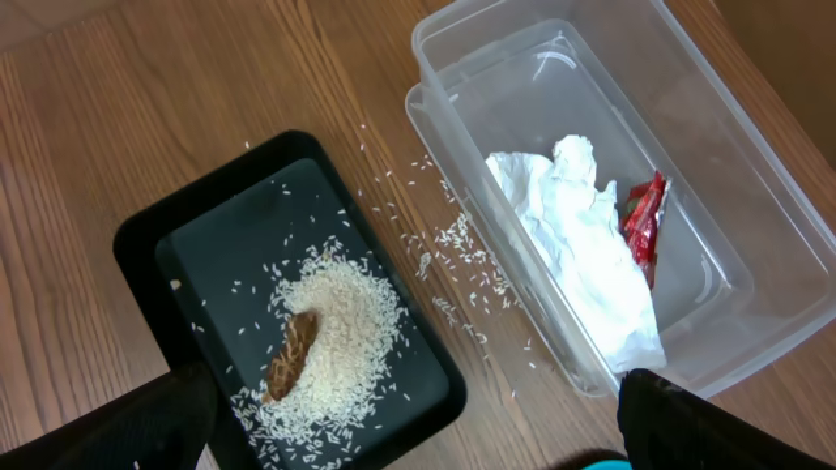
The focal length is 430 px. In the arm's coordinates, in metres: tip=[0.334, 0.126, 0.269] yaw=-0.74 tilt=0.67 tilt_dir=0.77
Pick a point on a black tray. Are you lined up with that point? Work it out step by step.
Black tray: pixel (201, 240)
Where the gripper would land if it went straight down: (402, 342)
Offset right in the picture ≈ -0.180 m
Offset up in the picture ≈ 0.086 m
Picture right, in the arm's axes = (cos(yaw), sin(yaw)) = (cos(-0.74), sin(-0.74)) = (0.738, -0.674)
Picture up, in the arm's axes = (-sin(yaw), cos(yaw)) = (0.674, 0.738)
Move = offset right · picture right + offset up · picture up = -0.180 · (0.738, -0.674) + 0.086 · (0.674, 0.738) = (-0.075, 0.185) m
New position = tip + move = (0.334, 0.126) + (-0.075, 0.185) = (0.259, 0.311) m
Distance to move = √((-0.075)² + 0.185²) = 0.200 m
Lined up (within 0.02 m)? 0.200 ≥ 0.02, so no
